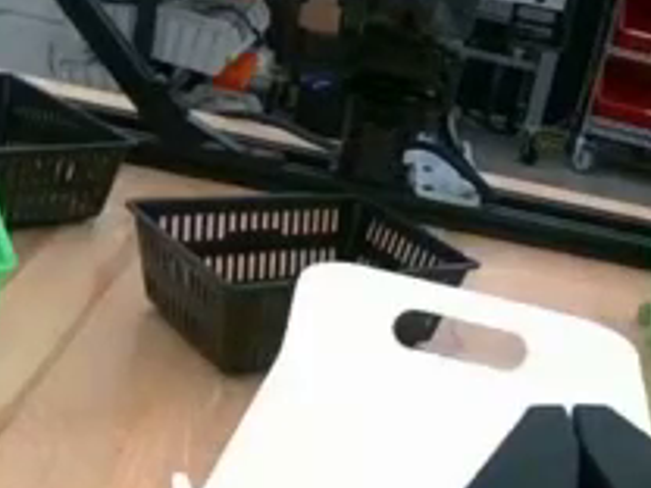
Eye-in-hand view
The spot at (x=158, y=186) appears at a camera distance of 28.1 in.
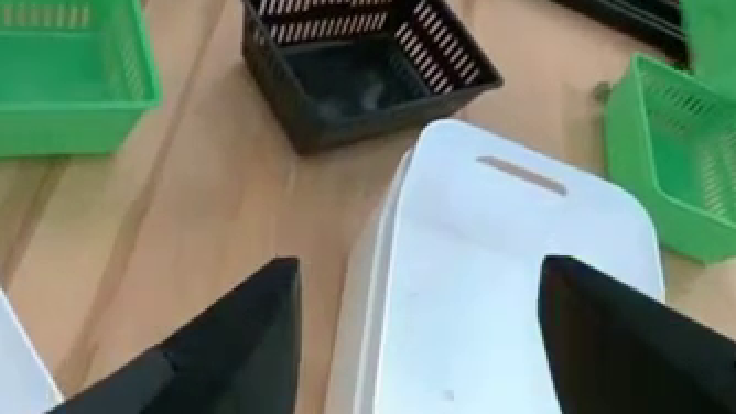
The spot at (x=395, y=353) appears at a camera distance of 14.9 in.
